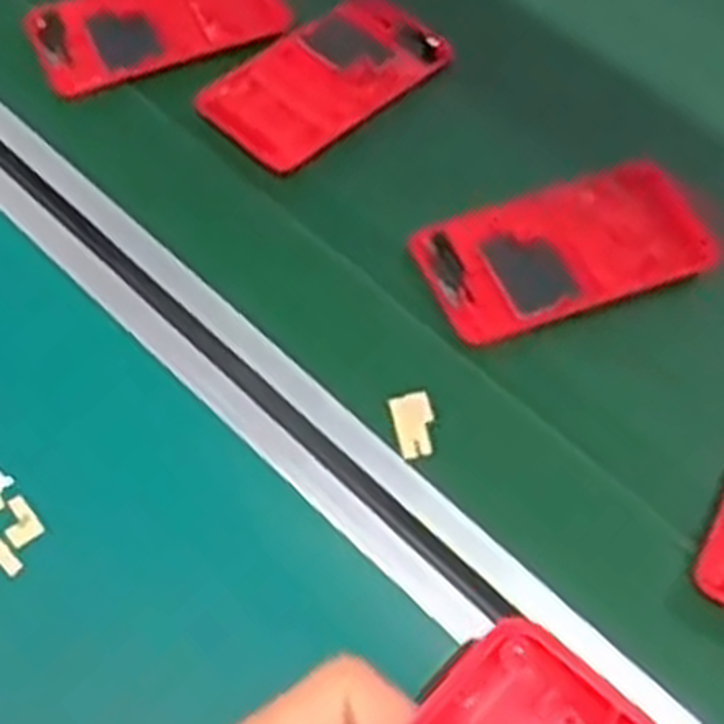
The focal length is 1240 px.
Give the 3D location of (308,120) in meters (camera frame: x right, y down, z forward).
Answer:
(-0.025, -0.112, 0.571)

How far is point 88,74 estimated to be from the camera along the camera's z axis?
1.922 feet

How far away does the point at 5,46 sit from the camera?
618 millimetres

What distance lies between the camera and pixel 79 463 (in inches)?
28.05

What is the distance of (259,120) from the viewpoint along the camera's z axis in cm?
56.2

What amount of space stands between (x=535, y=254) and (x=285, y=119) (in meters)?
0.133

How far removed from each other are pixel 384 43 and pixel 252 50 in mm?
65

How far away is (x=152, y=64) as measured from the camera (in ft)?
1.944

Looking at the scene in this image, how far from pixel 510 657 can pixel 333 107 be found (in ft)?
1.282

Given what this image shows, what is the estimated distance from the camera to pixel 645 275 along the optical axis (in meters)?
0.550

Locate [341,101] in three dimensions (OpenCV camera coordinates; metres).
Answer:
(-0.010, -0.124, 0.586)

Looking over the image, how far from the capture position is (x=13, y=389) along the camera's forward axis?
69.2cm

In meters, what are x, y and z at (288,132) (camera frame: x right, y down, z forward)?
(-0.034, -0.106, 0.567)

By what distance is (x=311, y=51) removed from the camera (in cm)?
60.4

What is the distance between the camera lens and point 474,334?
0.524 metres
